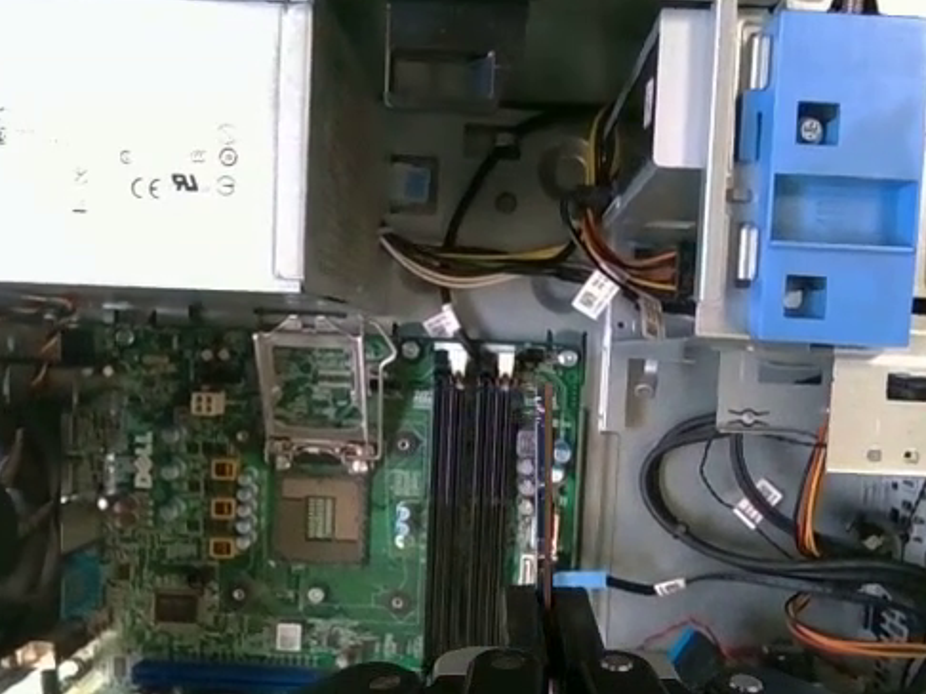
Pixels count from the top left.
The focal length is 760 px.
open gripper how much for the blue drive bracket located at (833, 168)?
Roughly 4.5 cm.
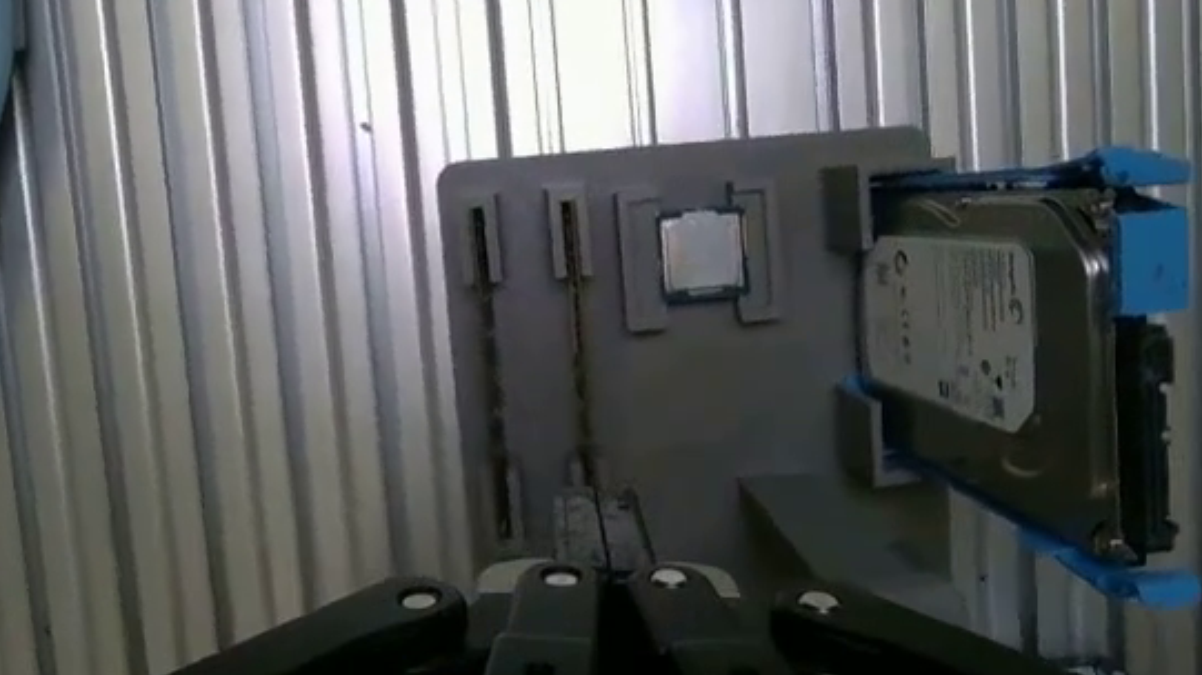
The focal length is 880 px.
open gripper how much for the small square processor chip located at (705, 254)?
Roughly 3.3 cm.
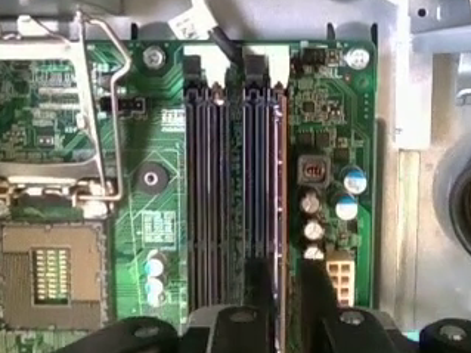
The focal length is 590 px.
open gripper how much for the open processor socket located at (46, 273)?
Roughly 3.9 cm.
